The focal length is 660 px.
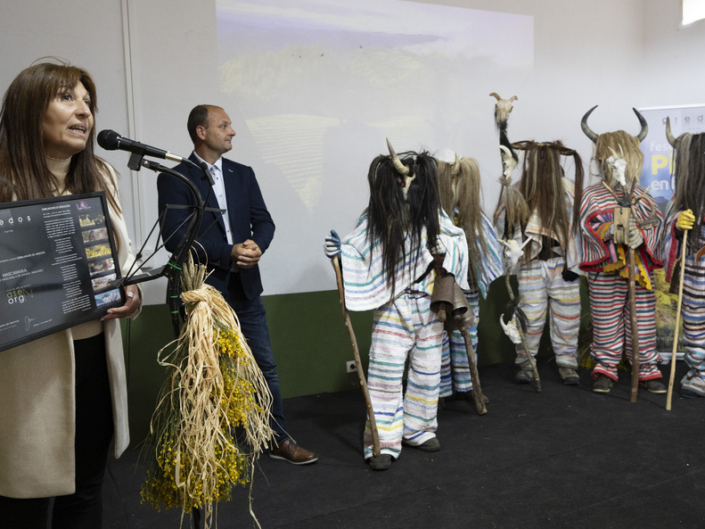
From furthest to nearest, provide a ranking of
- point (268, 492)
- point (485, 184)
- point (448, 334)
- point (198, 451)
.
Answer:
point (485, 184)
point (448, 334)
point (268, 492)
point (198, 451)

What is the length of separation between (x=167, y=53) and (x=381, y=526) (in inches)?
114

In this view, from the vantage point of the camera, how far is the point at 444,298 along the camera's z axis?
123 inches

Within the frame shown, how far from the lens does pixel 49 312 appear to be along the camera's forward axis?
5.00ft

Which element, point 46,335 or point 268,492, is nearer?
point 46,335

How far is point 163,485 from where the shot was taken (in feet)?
5.21

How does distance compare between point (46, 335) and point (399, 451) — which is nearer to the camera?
point (46, 335)

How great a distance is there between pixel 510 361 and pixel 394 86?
89.5 inches

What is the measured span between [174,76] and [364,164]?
51.9 inches

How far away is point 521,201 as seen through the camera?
13.7 ft

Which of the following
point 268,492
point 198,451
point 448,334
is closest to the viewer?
point 198,451

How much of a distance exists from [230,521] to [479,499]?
1.01 meters

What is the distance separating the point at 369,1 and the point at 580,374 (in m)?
2.98

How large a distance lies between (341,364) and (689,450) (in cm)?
221

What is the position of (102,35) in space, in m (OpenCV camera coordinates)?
(-1.38, -1.27, 3.79)

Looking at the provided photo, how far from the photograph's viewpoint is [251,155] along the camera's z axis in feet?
13.7

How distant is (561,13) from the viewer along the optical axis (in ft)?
17.3

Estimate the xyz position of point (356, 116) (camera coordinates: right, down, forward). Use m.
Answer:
(0.03, -1.00, 4.50)

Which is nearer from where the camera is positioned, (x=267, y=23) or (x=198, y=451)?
(x=198, y=451)

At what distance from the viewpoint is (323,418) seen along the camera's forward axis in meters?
3.93

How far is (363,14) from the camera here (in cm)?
447

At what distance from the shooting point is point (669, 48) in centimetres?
544

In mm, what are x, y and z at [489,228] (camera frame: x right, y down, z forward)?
(821, -213, 3904)
